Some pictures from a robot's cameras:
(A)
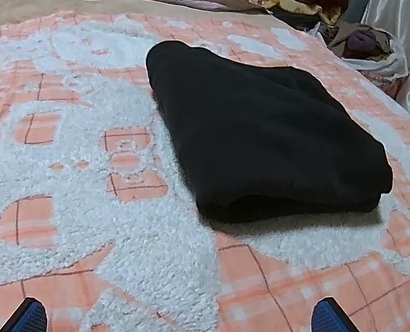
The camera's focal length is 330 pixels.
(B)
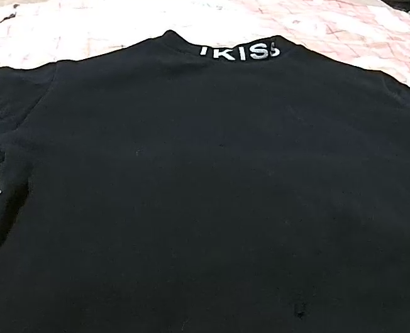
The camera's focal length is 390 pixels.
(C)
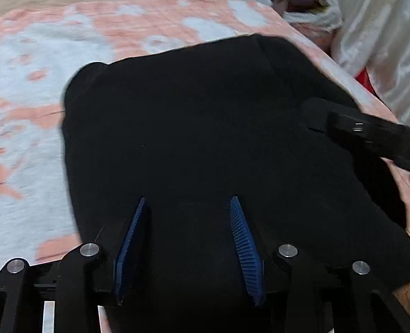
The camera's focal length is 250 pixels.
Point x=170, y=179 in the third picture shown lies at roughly 13.5 centimeters from the camera.
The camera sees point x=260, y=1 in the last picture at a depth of 120.8 centimeters.
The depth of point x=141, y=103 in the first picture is 36.3 centimeters.
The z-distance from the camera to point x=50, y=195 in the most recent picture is 18.5 centimeters.
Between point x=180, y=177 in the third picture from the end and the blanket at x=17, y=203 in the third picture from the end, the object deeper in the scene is point x=180, y=177 in the third picture from the end.
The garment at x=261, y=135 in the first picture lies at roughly 25.7 centimeters from the camera.
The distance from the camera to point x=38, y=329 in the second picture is 15.6 centimeters.
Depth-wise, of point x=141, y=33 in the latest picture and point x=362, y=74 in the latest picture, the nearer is point x=141, y=33 in the latest picture.
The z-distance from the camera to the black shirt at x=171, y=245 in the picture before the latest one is 20.7 centimeters.
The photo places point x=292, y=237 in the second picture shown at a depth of 22.3 centimeters.
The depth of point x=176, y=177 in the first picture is 27.8 centimeters.
